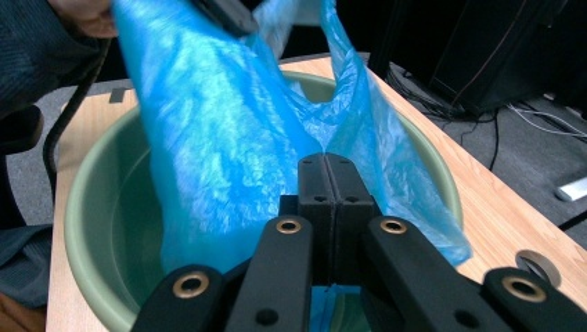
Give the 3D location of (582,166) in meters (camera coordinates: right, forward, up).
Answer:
(1.385, 1.433, -0.005)

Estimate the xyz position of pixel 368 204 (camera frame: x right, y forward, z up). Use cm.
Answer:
(1.9, 7.7, -1.0)

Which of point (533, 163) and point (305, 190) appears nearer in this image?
point (305, 190)

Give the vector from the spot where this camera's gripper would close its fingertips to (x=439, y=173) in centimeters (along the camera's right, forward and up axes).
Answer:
(8.3, 7.5, 0.2)

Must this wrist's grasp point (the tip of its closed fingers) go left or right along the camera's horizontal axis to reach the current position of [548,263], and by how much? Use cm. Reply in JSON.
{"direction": "right", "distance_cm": 30.9}

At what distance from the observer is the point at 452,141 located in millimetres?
522

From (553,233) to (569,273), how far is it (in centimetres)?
5.8

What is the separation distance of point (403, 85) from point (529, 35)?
586mm

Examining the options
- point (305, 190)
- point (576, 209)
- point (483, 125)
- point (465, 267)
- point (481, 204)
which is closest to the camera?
point (305, 190)

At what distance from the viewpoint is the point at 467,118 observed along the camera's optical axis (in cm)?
163.2

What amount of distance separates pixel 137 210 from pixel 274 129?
13.1 cm

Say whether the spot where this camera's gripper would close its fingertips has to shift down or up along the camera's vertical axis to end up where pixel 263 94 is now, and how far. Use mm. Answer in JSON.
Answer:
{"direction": "up", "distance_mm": 42}

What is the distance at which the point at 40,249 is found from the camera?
14.74 inches

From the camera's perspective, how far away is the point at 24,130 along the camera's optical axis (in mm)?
371

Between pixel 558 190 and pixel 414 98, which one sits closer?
pixel 558 190

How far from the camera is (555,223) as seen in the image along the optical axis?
3.878ft

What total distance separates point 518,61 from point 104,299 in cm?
174.5

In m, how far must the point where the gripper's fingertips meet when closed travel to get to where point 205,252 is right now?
0.049

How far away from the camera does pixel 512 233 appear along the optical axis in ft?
1.306

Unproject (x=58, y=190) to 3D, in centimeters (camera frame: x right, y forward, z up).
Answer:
(-30.8, 39.3, -3.2)

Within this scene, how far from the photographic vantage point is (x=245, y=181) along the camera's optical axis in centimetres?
11.8

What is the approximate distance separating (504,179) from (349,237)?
1566 mm

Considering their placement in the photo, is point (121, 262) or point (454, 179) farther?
point (454, 179)

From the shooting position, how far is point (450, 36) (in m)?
1.430

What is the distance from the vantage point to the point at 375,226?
0.071 meters

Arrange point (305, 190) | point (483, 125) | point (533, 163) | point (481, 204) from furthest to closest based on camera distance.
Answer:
point (483, 125)
point (533, 163)
point (481, 204)
point (305, 190)
